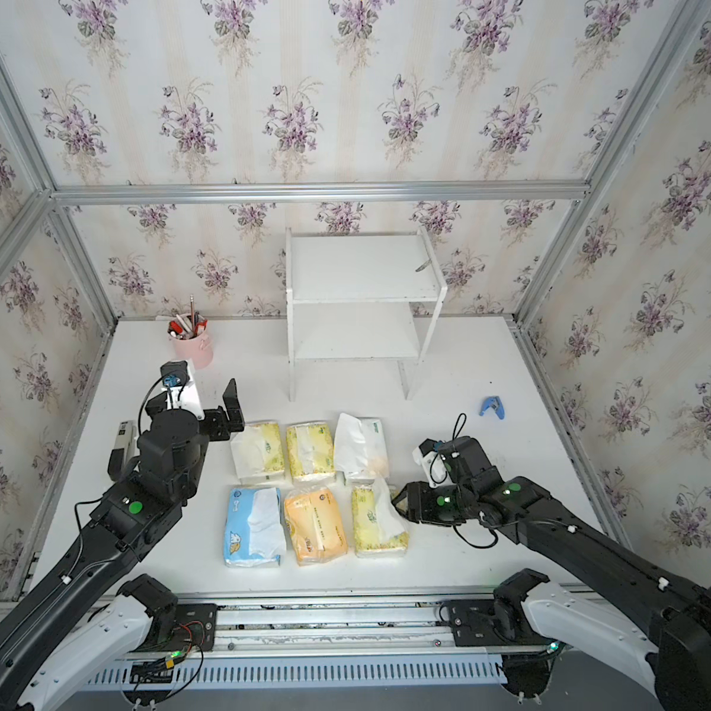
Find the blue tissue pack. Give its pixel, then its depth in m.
(254, 531), 0.793 m
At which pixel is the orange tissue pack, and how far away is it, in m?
(313, 516), 0.841 m
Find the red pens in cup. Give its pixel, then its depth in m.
(184, 327), 1.071 m
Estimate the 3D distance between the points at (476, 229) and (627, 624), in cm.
84.7
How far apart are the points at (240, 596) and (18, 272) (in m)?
0.77
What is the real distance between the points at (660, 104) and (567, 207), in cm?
24.2
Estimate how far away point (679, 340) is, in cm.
78.0
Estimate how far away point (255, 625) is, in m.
0.76
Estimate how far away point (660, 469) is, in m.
0.83
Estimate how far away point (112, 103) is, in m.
0.84
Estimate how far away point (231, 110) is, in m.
0.86
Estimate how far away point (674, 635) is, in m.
0.40
